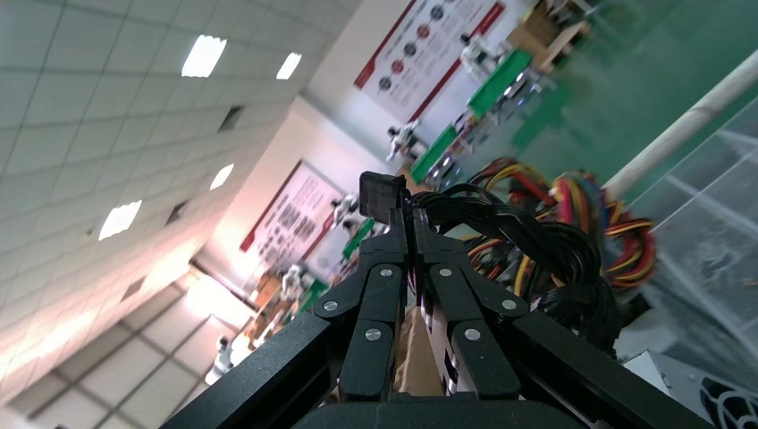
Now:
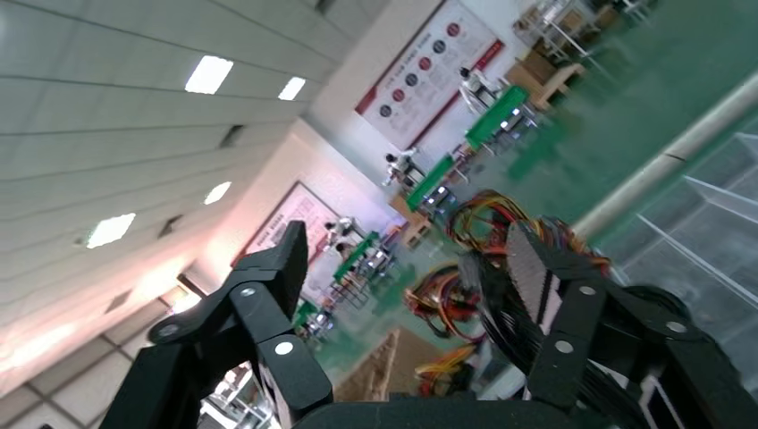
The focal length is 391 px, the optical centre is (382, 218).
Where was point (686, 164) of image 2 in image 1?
[717, 118]
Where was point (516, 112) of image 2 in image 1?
[519, 77]
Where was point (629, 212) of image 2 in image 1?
[656, 172]
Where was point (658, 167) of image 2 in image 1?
[686, 123]
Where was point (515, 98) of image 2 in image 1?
[518, 63]
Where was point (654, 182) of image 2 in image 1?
[683, 140]
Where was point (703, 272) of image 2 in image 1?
[741, 233]
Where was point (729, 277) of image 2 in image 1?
out of view
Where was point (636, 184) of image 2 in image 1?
[663, 143]
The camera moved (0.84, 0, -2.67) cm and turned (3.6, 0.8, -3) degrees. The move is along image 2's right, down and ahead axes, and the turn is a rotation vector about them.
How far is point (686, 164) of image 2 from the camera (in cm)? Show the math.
Same point in image 1: (717, 118)
Lens distortion: small
With the camera's turn undone = (717, 118) rotated by (-3.6, -0.8, 3) degrees = (708, 162)
Parallax in x = 708 - 686 = 22 px
Pixels from centre = 708 - 382 = 326 px
Depth = (focal length * move right - pixels from centre * move ahead) / parallax = (391 * 0.84 - 326 * (-2.67)) / 22 = (328.44 - (-870.42)) / 22 = 1198.86 / 22 = 54.5 cm
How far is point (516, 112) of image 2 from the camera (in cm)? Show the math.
Same point in image 1: (519, 77)
Lens distortion: small
With the camera's turn undone = (519, 77) rotated by (-3.6, -0.8, 3) degrees = (517, 112)
Parallax in x = 517 - 516 = 1 px, too small to triangulate
Depth: about 685.2 cm
